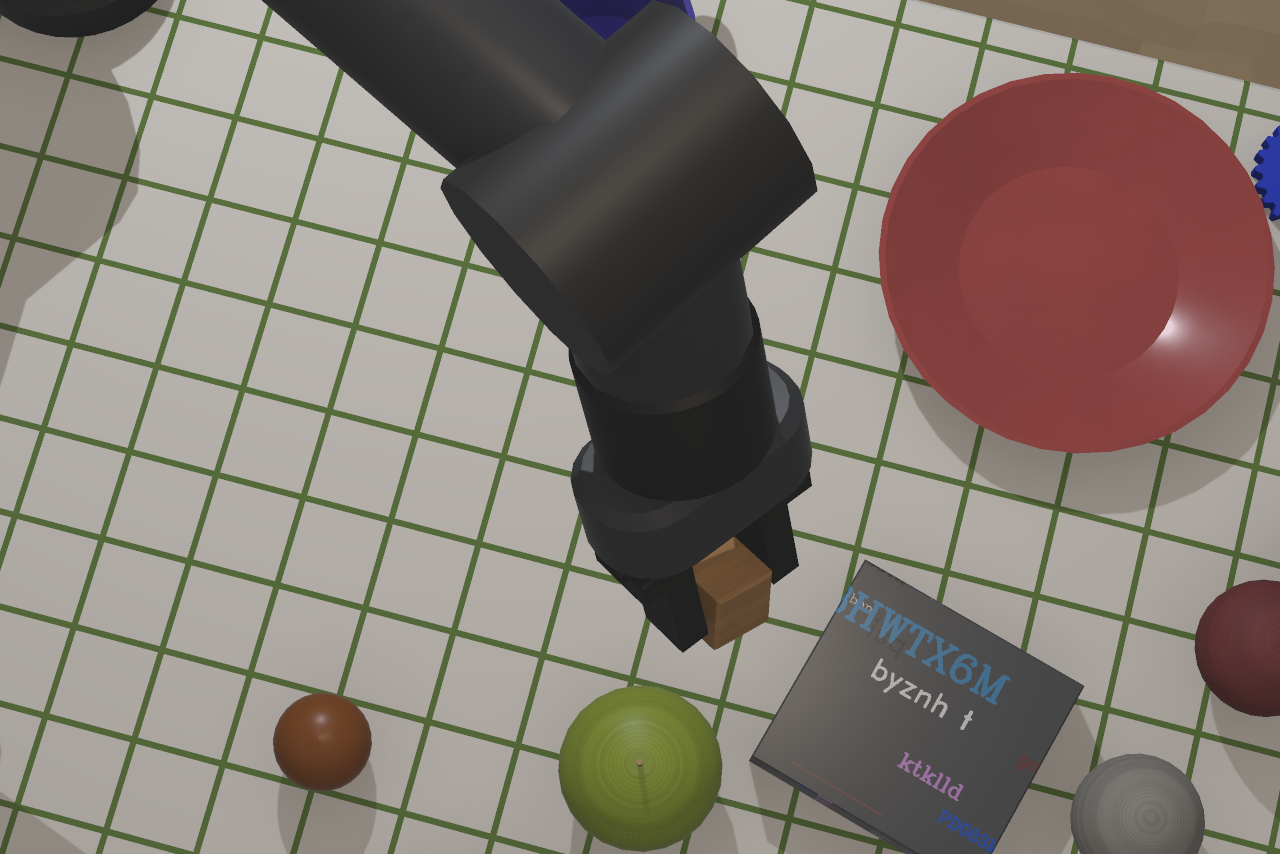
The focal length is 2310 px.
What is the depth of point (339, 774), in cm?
99.4
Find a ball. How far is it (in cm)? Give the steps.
Position in the image: (1137, 809)
Edge pixels: (1072, 804), (1201, 804)
Size in the image = 1201 − 1072 = 129 px
Physical size ≈ 5.4 cm
Distance from the camera = focal length × physical size ÷ size in the image = 2310 × 5.4 ÷ 129 = 96.7 cm
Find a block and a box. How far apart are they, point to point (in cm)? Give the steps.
Block: pixel (732, 592), depth ≈ 89.1 cm
Box: pixel (916, 721), depth ≈ 100.0 cm
Difference across the image ≈ 10.6 cm
Depth difference = 100.0 − 89.1 = 10.9 cm
Distance = √(difference across the image² + depth difference²) = √(10.6² + 10.9²) = 15.2 cm
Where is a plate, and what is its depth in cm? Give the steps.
Position in the image: (1076, 263)
Edge pixels: (1077, 73), (1077, 452)
Size in the image = 452 − 73 = 379 px
Physical size ≈ 17.9 cm
Distance from the camera = focal length × physical size ÷ size in the image = 2310 × 17.9 ÷ 379 = 109.1 cm
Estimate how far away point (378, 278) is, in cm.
107.5
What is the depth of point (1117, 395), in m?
1.050
